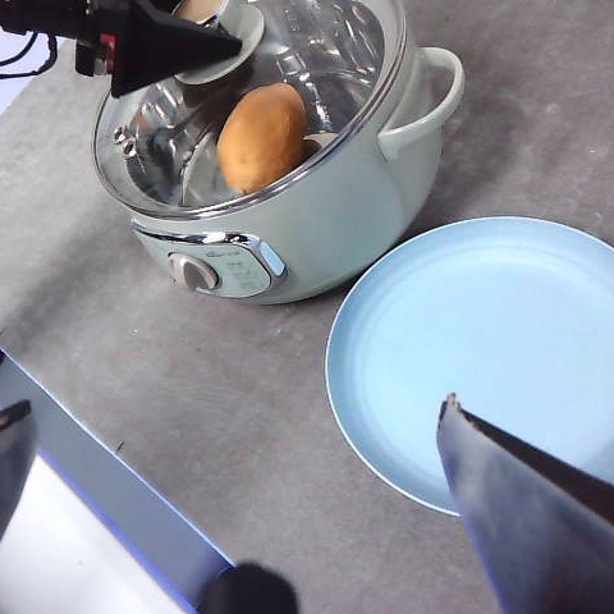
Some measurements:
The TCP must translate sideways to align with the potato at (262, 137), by 1.8 centimeters right.
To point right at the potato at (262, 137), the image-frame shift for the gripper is up.
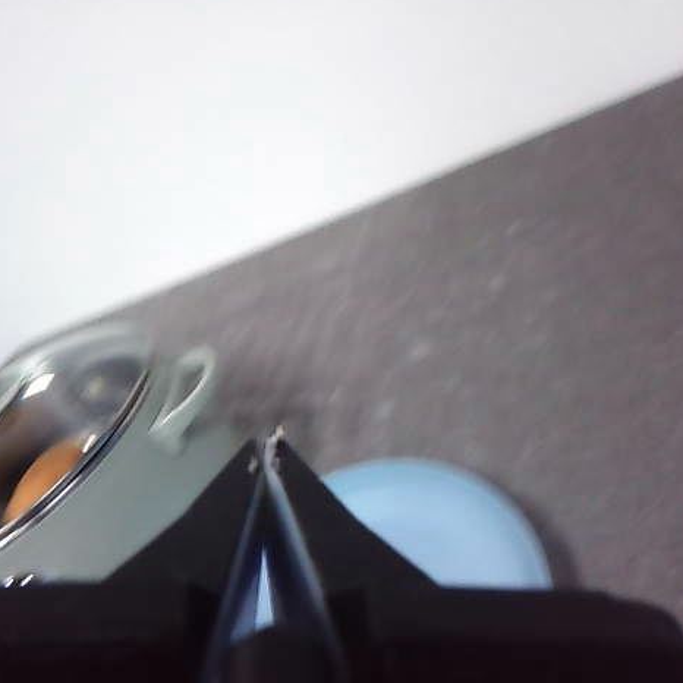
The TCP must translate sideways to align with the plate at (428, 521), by 9.2 centimeters right.
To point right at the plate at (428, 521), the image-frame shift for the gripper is down.
